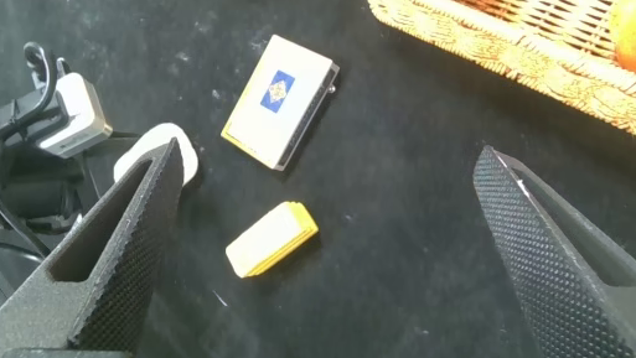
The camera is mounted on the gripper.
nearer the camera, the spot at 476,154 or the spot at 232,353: The spot at 476,154
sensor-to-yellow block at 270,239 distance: 301 millimetres
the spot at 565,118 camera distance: 265 millimetres
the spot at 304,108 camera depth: 321 millimetres
